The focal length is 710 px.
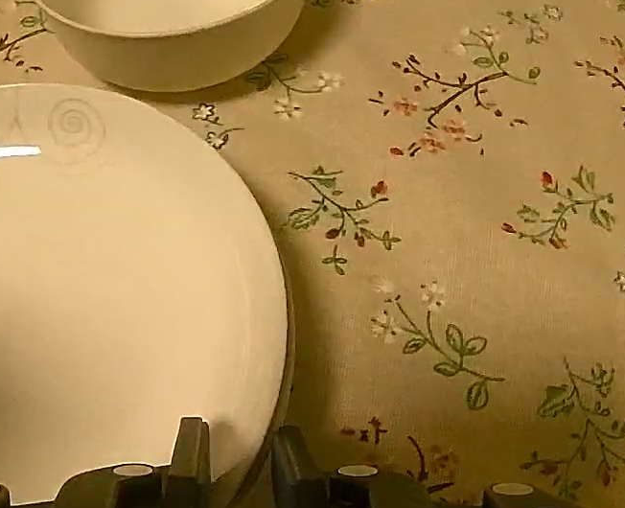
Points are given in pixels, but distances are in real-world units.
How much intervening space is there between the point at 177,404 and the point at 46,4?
172 millimetres

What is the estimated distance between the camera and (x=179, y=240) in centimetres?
19.5

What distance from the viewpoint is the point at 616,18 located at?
317mm

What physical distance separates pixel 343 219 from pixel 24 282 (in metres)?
0.111

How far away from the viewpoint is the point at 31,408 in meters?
0.183

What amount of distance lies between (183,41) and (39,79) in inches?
3.41

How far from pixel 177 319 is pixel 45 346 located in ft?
0.134

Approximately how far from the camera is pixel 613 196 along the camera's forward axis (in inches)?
10.32

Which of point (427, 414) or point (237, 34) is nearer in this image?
point (427, 414)

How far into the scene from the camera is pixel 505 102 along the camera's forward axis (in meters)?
0.284

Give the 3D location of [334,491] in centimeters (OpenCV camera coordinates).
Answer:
(0.4, 3.4, 9.9)

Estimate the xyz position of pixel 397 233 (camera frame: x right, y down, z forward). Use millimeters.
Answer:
(30, -7, 249)

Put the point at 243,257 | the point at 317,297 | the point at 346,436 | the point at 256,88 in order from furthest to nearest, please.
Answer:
the point at 256,88 → the point at 317,297 → the point at 346,436 → the point at 243,257

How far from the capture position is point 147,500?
0.312 ft

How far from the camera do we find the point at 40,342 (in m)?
0.192

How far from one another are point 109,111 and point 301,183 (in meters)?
0.080

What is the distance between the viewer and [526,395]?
0.723 feet

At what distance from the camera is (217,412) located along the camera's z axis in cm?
16.5

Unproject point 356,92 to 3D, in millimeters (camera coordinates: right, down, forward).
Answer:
(18, -65, 283)

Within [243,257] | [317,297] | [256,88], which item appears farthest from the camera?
[256,88]

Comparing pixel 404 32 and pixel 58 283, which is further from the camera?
pixel 404 32

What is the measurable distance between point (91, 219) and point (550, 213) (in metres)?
0.163

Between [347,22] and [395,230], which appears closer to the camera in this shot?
[395,230]
